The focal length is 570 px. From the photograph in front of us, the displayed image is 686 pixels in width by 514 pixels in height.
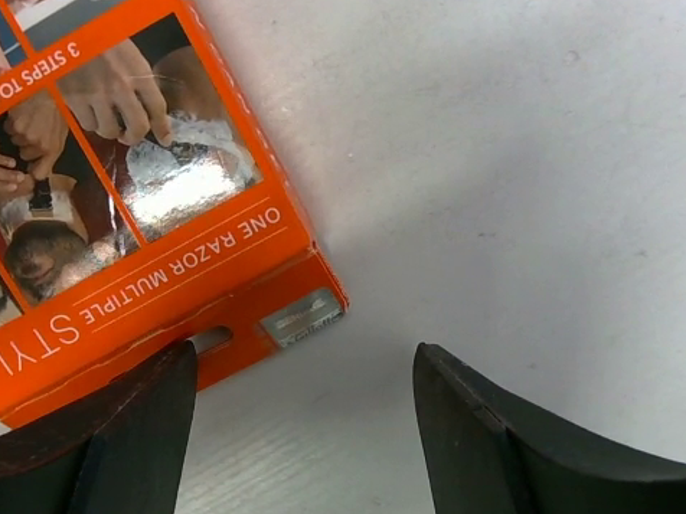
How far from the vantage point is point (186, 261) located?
125mm

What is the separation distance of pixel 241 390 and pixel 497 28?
115 mm

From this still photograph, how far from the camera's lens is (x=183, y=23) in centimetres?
12.0

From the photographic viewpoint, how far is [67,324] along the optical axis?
124 millimetres

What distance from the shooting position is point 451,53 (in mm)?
144

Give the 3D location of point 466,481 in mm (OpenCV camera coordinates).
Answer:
(22, 41, 103)

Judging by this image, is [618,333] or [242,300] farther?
[618,333]

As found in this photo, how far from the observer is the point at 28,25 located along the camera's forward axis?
0.389 feet

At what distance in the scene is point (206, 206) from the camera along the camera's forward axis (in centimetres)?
12.3

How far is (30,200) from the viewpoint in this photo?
0.393ft

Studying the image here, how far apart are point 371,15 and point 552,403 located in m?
0.113

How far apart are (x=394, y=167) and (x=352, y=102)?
19 mm

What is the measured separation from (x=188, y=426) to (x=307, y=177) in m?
0.069

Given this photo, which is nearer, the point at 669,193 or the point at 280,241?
the point at 280,241

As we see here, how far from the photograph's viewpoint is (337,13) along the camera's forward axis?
14.2 centimetres

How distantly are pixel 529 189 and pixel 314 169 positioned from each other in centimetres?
5.5

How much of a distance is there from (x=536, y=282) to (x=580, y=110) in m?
0.045

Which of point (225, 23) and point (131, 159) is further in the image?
point (225, 23)

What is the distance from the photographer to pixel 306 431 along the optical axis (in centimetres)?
15.7

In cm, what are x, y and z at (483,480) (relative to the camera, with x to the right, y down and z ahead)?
(2.3, 3.7, 9.4)

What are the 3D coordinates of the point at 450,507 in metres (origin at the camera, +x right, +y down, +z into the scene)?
(0.022, 0.051, 0.114)
